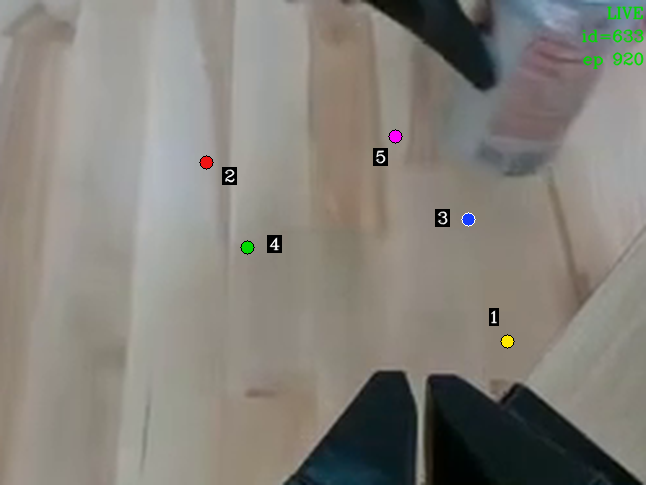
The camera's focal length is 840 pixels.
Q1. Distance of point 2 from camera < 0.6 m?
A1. yes

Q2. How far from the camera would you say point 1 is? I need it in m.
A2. 0.432

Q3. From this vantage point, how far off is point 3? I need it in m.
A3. 0.468

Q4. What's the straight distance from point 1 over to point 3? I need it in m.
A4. 0.075

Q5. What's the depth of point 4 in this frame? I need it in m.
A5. 0.436

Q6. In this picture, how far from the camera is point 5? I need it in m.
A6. 0.491

